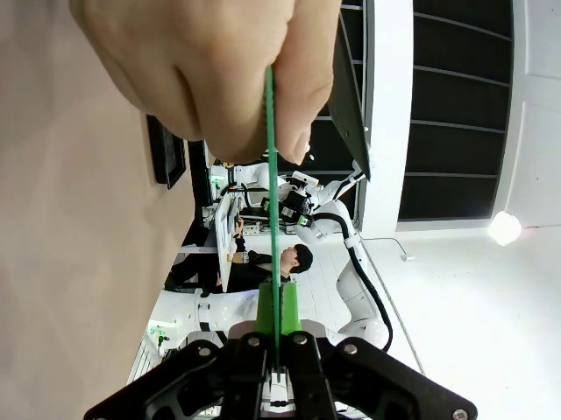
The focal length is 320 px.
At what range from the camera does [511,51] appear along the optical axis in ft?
12.576

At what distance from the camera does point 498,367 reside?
8.626ft

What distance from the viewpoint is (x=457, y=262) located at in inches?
172.41

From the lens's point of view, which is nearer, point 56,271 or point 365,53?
point 56,271

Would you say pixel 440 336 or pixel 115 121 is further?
pixel 440 336

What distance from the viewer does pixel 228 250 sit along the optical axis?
2.200m

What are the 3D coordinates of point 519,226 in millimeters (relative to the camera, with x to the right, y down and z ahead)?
(2356, 112, 2500)

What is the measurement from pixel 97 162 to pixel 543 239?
5.948 m

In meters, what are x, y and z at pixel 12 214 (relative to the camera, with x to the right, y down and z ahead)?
(-0.240, 0.000, 0.212)

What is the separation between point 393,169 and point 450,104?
145.4 centimetres

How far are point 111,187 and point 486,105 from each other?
5686 millimetres

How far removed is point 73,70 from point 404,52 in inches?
184.20

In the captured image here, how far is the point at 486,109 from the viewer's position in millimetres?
4374

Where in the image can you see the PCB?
(271, 175)

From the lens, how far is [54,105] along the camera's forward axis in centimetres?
27.0

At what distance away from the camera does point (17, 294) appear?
21.0 cm

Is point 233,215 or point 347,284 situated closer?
point 347,284

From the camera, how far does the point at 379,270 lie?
4.355 meters
